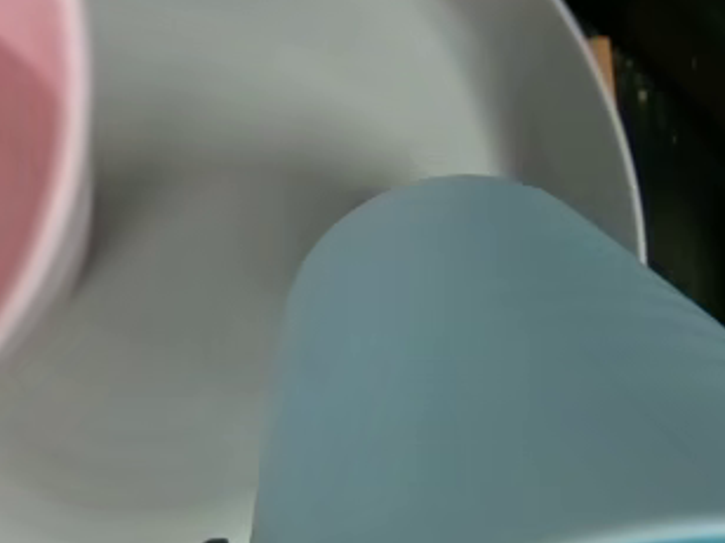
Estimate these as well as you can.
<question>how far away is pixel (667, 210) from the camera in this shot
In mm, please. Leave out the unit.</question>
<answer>180</answer>
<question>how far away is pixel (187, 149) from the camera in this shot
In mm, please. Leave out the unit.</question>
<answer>157</answer>
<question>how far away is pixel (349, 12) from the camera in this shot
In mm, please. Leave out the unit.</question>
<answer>165</answer>
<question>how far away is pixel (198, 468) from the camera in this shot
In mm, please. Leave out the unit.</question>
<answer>151</answer>
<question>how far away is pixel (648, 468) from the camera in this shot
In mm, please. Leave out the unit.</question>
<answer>69</answer>
